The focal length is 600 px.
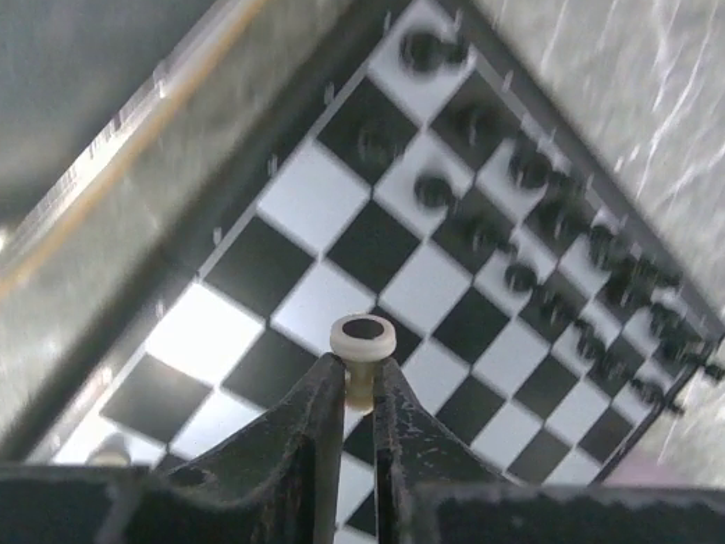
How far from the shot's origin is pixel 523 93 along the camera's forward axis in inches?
9.39

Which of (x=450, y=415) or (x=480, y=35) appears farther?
(x=450, y=415)

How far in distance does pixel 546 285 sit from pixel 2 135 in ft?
0.725

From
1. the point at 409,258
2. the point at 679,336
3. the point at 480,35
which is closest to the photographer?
the point at 480,35

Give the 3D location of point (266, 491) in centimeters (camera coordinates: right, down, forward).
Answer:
(-1.1, 2.4, 6.6)

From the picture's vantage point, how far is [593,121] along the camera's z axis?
0.275 meters

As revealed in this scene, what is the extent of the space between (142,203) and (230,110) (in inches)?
1.79

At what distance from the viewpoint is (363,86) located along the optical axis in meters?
0.215

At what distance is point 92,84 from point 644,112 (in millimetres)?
238

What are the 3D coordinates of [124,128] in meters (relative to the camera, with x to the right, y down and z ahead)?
(-0.080, -0.048, 0.207)

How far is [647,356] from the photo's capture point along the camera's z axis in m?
0.318

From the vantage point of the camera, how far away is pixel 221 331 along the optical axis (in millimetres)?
228

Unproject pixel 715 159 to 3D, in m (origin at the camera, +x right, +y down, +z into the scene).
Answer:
(0.186, -0.059, 0.310)

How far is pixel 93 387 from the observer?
8.61 inches

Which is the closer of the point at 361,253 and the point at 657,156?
the point at 361,253

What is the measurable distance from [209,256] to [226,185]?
26 mm

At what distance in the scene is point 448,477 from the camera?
0.073 meters

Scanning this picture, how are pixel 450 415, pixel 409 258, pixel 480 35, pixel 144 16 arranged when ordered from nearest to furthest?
1. pixel 144 16
2. pixel 480 35
3. pixel 409 258
4. pixel 450 415

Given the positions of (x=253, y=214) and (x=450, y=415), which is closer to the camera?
(x=253, y=214)

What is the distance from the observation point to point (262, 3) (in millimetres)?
209

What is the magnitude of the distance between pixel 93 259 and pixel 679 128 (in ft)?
0.898

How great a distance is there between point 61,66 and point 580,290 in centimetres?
23.1

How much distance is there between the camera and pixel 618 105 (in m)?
0.277
